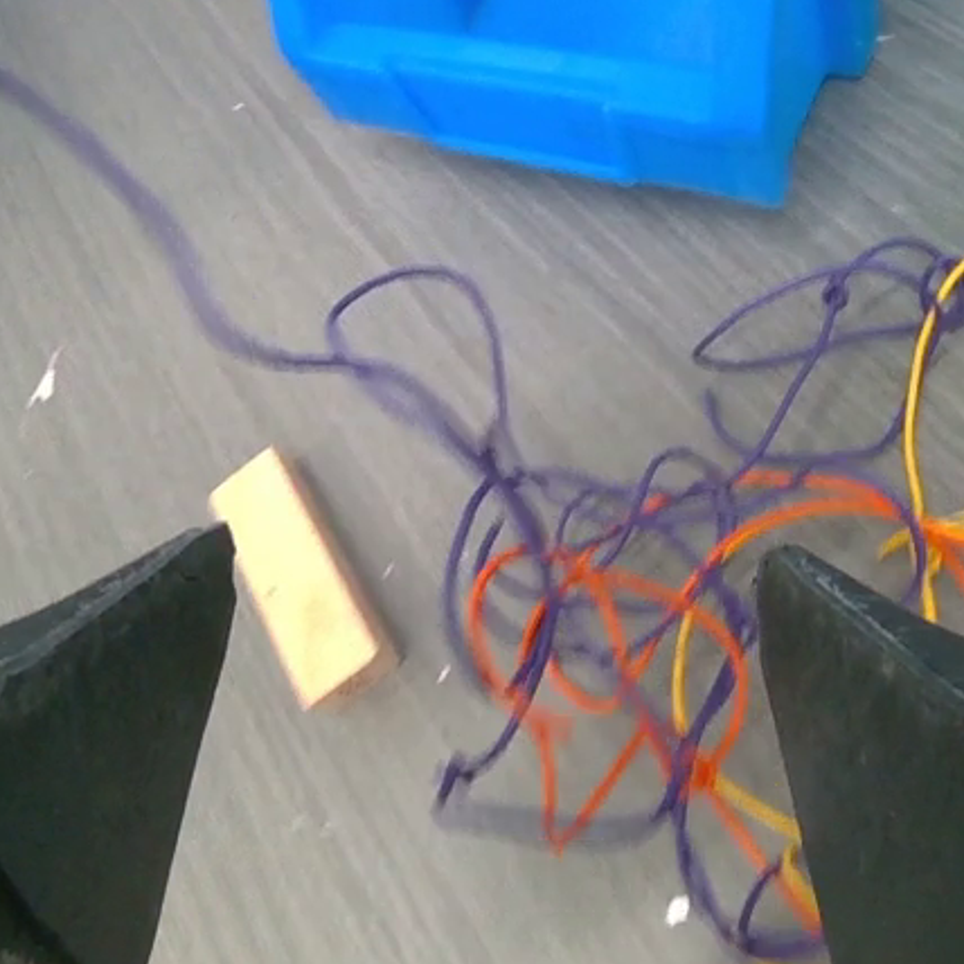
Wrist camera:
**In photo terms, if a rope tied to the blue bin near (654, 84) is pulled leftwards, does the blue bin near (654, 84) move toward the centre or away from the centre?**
Toward the centre.

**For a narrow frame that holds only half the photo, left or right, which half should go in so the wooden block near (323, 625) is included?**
Left.

